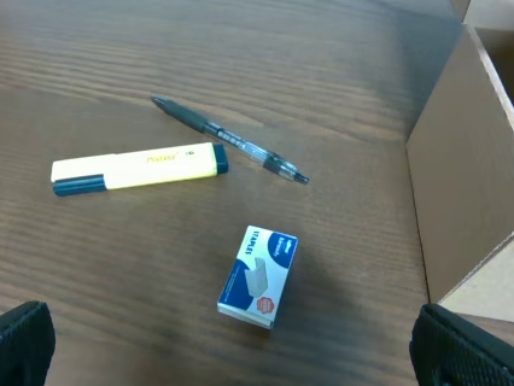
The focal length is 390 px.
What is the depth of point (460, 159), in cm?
20.9
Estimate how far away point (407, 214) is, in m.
0.261
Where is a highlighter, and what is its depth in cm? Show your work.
Pixel: (140, 167)
Endpoints: (51, 179), (225, 157)
Apparent size = √((225 - 51)² + (179 - 157)²) = 175 px
Physical size ≈ 11.6 cm
Distance = focal length × physical size / apparent size = 390 × 11.6 / 175 = 25.9 cm
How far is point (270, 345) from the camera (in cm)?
20.6
